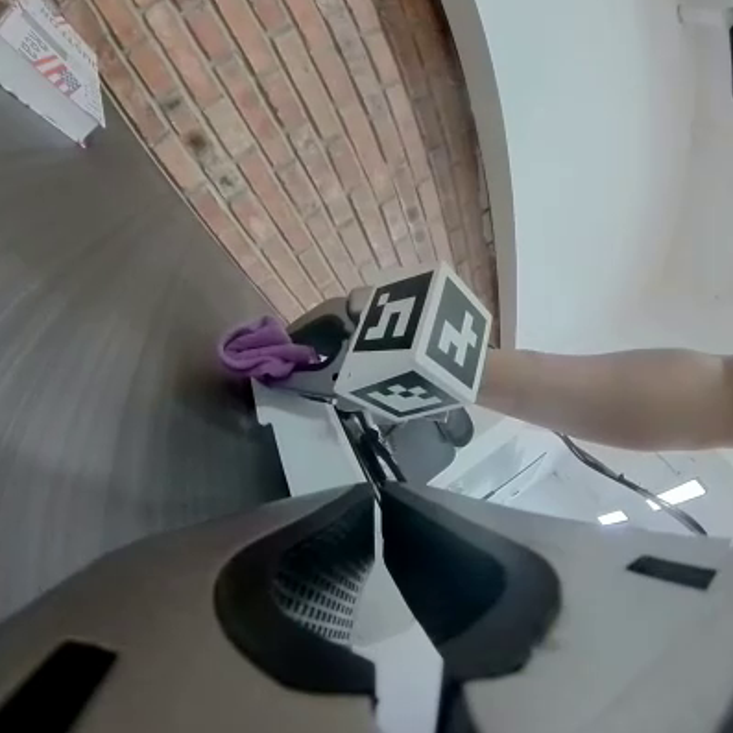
What's the range from the camera to the purple cloth at (259, 349) in cm? Roughly is fine. About 24 cm
How wide is the purple cloth at (259, 349), for grasping purposes in cm? Roughly is fine. About 6 cm
